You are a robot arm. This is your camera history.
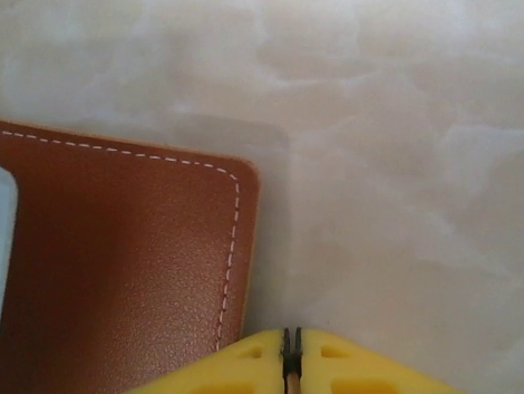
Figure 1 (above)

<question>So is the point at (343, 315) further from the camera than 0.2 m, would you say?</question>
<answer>Nope.</answer>
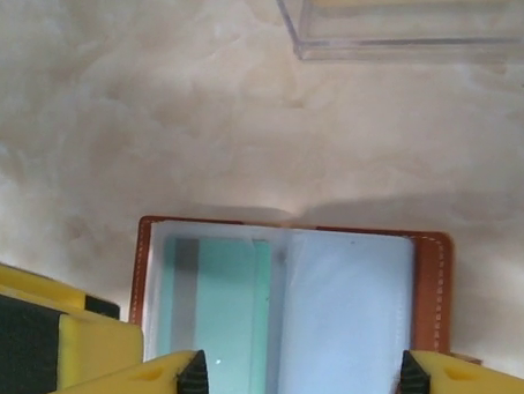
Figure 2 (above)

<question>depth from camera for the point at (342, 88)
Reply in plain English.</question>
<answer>The estimated depth of the point at (342, 88) from the camera is 0.204 m.</answer>
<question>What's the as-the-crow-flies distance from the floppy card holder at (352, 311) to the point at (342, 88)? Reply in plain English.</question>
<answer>Going straight from the floppy card holder at (352, 311) to the point at (342, 88) covers 0.098 m.</answer>
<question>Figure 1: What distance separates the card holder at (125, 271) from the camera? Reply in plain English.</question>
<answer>The card holder at (125, 271) appears at a camera distance of 0.100 m.</answer>
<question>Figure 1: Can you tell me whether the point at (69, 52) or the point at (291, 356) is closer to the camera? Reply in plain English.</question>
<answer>Comparing how far the point at (69, 52) and the point at (291, 356) are from the camera, the nearer is the point at (291, 356).</answer>
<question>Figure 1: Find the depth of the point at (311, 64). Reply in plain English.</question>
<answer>The distance from the camera to the point at (311, 64) comes out to 0.087 m.</answer>
